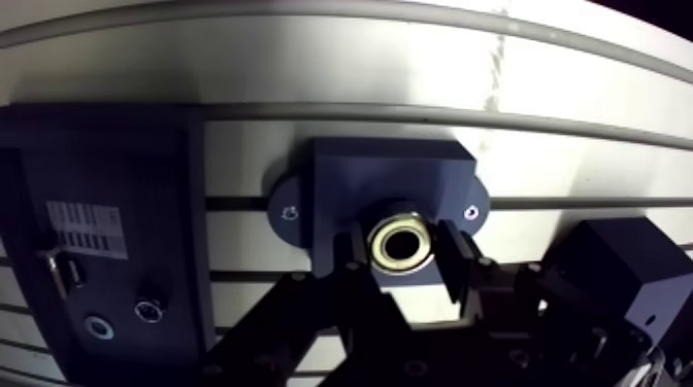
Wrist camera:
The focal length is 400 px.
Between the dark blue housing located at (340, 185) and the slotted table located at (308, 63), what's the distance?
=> 5.7 cm
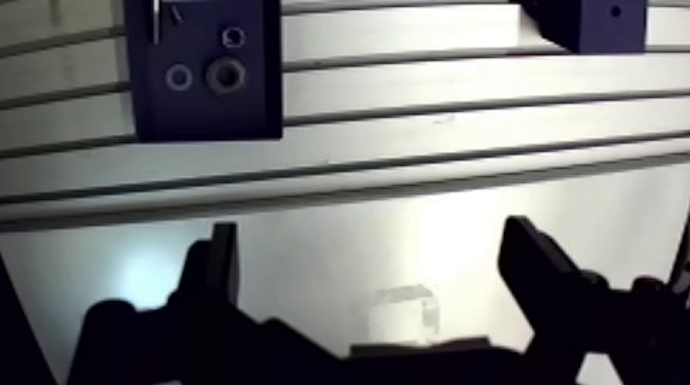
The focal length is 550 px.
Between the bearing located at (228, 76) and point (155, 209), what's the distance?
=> 15.3 cm
